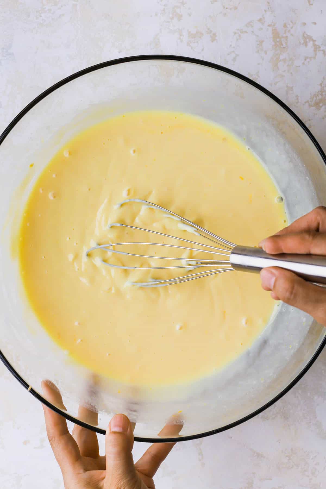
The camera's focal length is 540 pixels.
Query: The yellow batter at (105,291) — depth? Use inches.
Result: 15.7
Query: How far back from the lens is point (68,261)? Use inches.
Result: 15.8
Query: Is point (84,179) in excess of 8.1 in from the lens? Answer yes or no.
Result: Yes.
